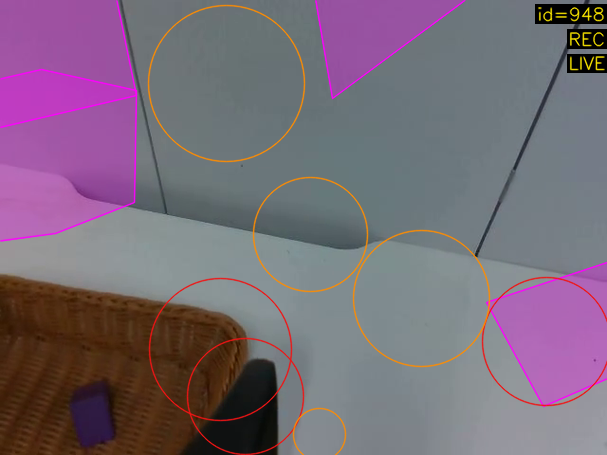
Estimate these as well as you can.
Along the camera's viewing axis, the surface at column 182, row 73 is 599 millimetres out.
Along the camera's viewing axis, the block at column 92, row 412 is 525 millimetres out.
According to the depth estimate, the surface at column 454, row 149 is 589 millimetres from the camera.
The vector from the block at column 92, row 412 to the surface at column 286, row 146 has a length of 333 millimetres.
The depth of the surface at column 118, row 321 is 582 millimetres.
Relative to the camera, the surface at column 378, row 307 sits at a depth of 659 millimetres.
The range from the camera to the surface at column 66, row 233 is 713 millimetres.
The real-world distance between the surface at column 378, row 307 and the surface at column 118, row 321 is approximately 282 millimetres.
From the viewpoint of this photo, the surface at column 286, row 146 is 641 millimetres away.
